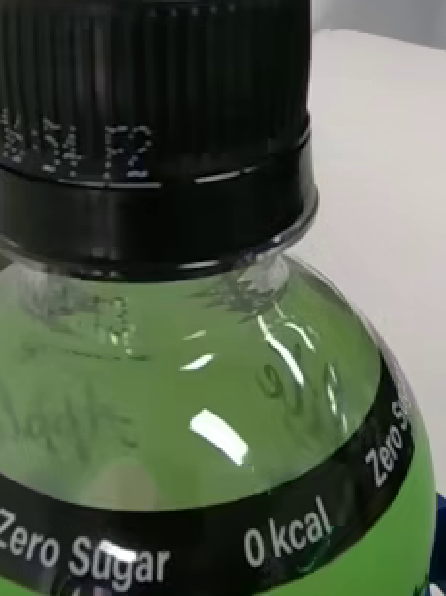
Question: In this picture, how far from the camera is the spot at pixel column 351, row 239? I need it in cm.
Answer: ~61.8 cm

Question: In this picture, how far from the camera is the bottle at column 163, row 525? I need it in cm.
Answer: ~8.4 cm

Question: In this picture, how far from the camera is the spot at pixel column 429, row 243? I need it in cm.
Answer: ~61.1 cm

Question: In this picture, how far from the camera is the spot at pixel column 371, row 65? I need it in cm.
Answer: ~79.4 cm

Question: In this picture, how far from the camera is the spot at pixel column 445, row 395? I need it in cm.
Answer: ~51.6 cm

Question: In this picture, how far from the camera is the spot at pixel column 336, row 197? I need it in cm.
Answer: ~65.4 cm

